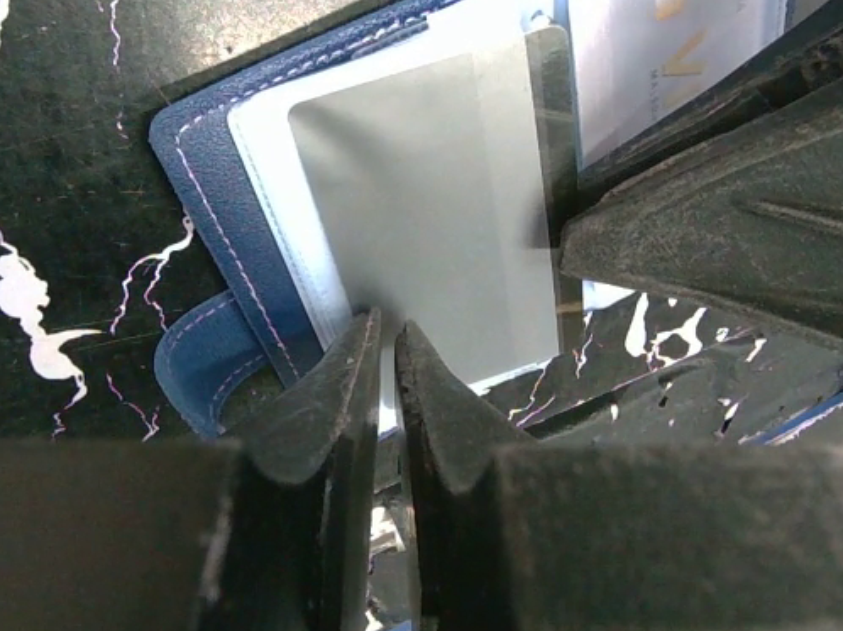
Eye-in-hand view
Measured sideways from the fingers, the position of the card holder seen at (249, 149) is 1 inch left.
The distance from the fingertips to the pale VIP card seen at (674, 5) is 4 inches.
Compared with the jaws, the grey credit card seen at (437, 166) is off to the right.
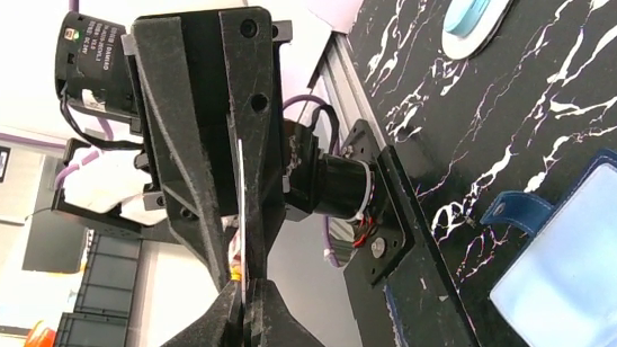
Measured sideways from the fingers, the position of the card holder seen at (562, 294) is 6 inches right.
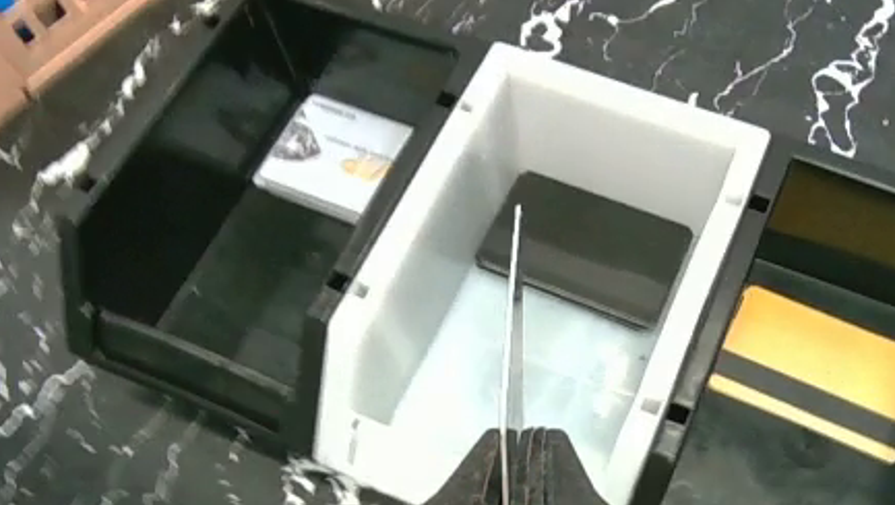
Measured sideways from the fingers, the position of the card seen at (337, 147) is 4 inches left.
